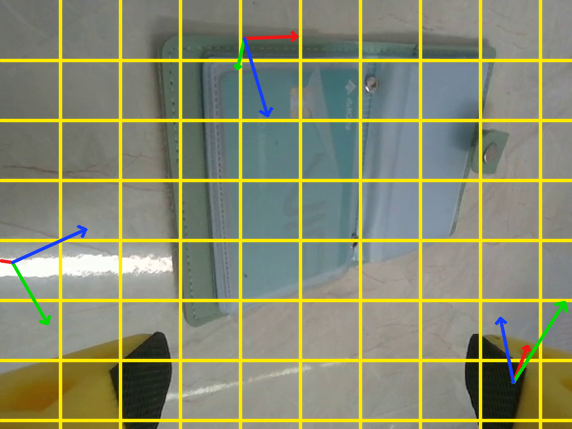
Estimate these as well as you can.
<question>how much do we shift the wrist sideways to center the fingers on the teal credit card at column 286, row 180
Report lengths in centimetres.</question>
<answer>left: 1.1</answer>
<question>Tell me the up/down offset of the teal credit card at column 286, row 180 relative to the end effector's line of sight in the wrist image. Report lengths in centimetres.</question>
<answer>up: 1.7</answer>
